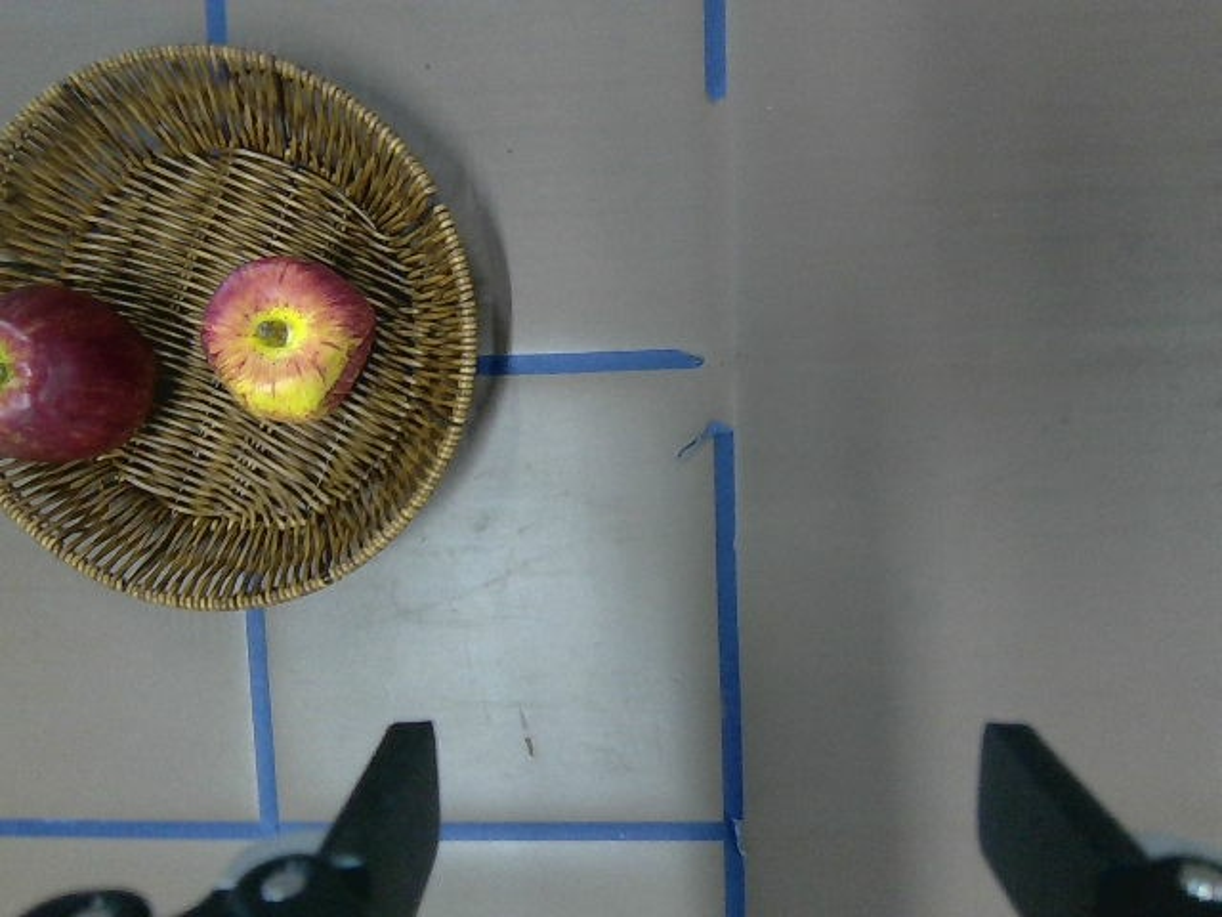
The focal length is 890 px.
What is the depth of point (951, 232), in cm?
41.4
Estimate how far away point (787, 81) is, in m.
0.411
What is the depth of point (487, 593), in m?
0.446
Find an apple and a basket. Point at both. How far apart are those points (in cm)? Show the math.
Apple: at (287, 335), depth: about 36.9 cm
Basket: at (172, 167), depth: about 42.5 cm
Offset in the image plane: about 11.7 cm
Depth offset = 42.5 - 36.9 = 5.6 cm
Straight-line distance = sqrt(offset in the image plane^2 + depth offset^2) = sqrt(11.7^2 + 5.6^2) = 13.0 cm
